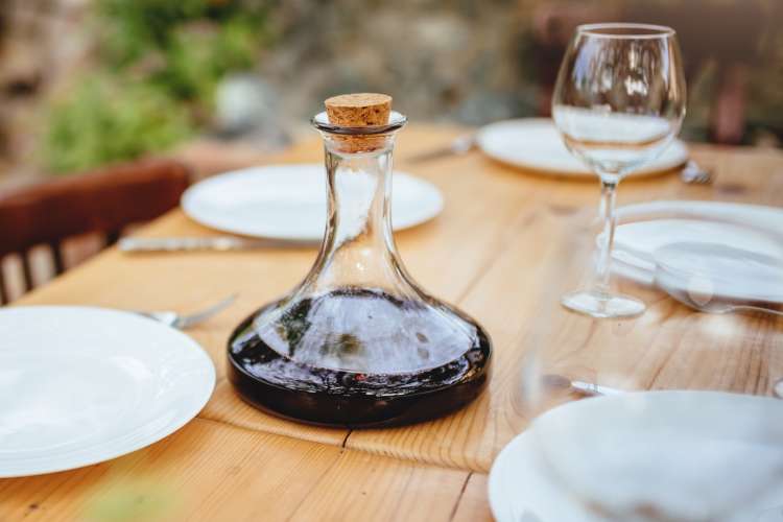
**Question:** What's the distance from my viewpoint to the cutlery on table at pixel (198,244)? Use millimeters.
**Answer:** Roughly 1255 mm

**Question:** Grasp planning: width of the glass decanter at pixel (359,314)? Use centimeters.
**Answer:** Roughly 16.3 cm

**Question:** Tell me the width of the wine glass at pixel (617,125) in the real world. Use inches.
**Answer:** Roughly 4.0 in

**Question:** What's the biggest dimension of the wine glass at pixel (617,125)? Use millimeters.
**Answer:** Roughly 242 mm

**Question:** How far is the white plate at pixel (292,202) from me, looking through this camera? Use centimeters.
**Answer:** Roughly 140.0 cm

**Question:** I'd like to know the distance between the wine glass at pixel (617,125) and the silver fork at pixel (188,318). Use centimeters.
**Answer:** Roughly 39.3 cm

